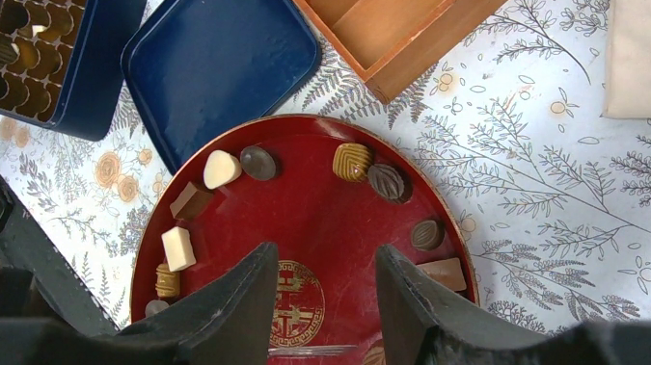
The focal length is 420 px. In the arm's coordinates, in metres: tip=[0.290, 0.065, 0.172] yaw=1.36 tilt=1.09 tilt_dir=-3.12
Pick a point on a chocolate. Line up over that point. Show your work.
Chocolate: pixel (427, 231)
Going straight down, the gripper lands at: (423, 261)
Error right in the picture ≈ 0.006 m
Error up in the picture ≈ 0.019 m
Picture right, in the arm's axes = (cos(yaw), sin(yaw)) = (cos(1.36), sin(1.36)) = (0.209, 0.978)
Picture up, in the arm's axes = (-sin(yaw), cos(yaw)) = (-0.978, 0.209)
Move = error right × picture right + error up × picture up = 0.006 × (0.209, 0.978) + 0.019 × (-0.978, 0.209) = (-0.017, 0.010) m
New position = tip + move = (0.290, 0.065) + (-0.017, 0.010) = (0.273, 0.075) m
Distance to move = √((-0.017)² + 0.010²) = 0.01972 m
Lined up before the move (within 0.02 m)? 0.01972 < 0.02, so yes
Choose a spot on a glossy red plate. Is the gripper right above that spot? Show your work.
Glossy red plate: pixel (319, 214)
Going straight down, the gripper lands at: (423, 261)
Error right in the picture ≈ -0.081 m
Error up in the picture ≈ 0.038 m
Picture right, in the arm's axes = (cos(yaw), sin(yaw)) = (cos(1.36), sin(1.36)) = (0.209, 0.978)
Picture up, in the arm's axes = (-sin(yaw), cos(yaw)) = (-0.978, 0.209)
Move = error right × picture right + error up × picture up = -0.081 × (0.209, 0.978) + 0.038 × (-0.978, 0.209) = (-0.054, -0.071) m
New position = tip + move = (0.290, 0.065) + (-0.054, -0.071) = (0.236, -0.006) m
Distance to move = √((-0.054)² + (-0.071)²) = 0.089 m
Lined up (within 0.02 m)? 0.089 ≥ 0.02, so no
